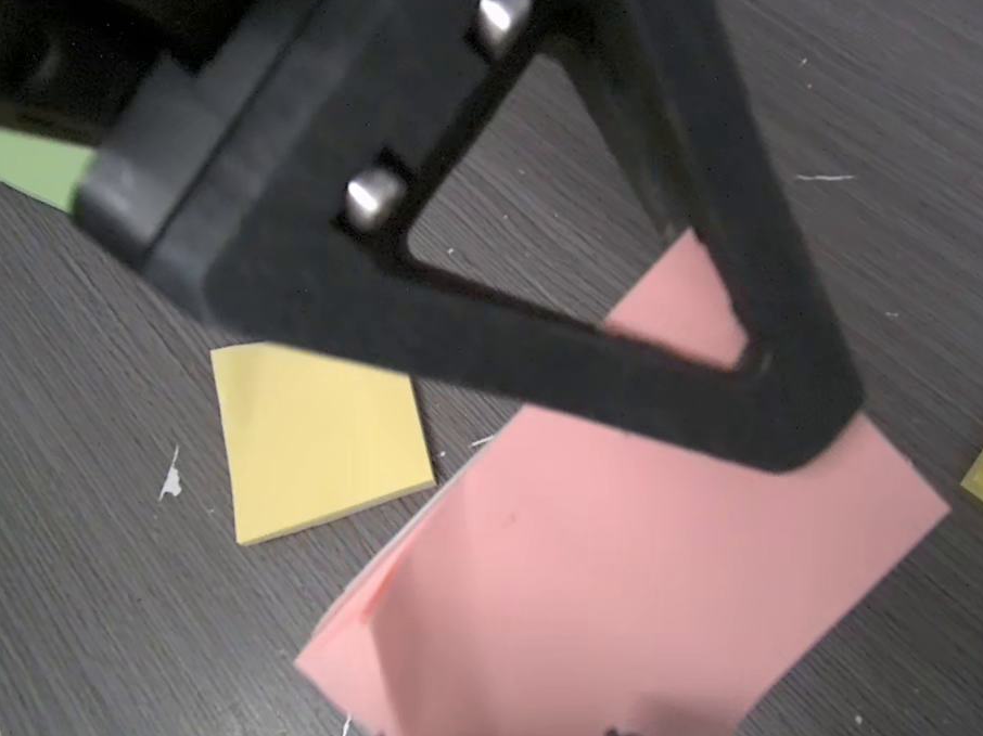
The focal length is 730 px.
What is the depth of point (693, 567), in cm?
9.7
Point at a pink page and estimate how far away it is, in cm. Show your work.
Position in the image: (614, 579)
Edge pixels: (461, 472), (748, 710)
Size in pixels = √((748 - 461)² + (710 - 472)²) = 373 px
Physical size ≈ 5.1 cm
Depth = focal length × physical size / size in pixels = 730 × 5.1 / 373 = 10.0 cm
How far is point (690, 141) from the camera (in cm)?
8.0
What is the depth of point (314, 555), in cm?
27.7
